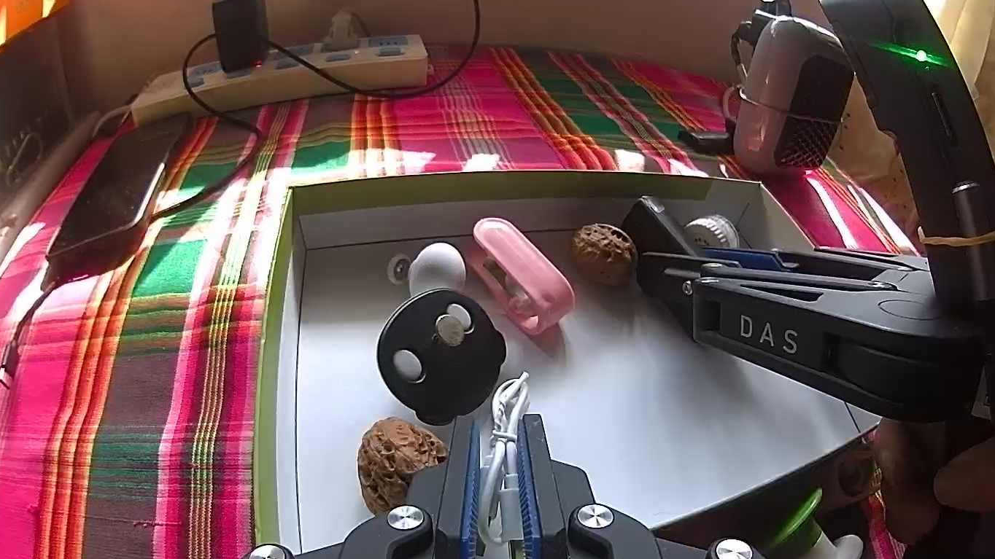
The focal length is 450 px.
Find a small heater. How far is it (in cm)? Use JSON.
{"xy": [795, 92], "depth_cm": 23.4}
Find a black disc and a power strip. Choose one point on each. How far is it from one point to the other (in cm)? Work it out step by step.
Black disc: pixel (439, 358), depth ≈ 13.8 cm
Power strip: pixel (291, 73), depth ≈ 28.1 cm
Difference across the image ≈ 24.0 cm
Depth difference = 28.1 − 13.8 = 14.3 cm
Straight-line distance = √(difference across the image² + depth difference²) = √(24.0² + 14.3²) = 27.9 cm
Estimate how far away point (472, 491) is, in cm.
8.9
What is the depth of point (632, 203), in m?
0.209
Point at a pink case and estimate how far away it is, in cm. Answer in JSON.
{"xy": [524, 275], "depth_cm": 16.2}
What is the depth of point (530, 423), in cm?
11.5
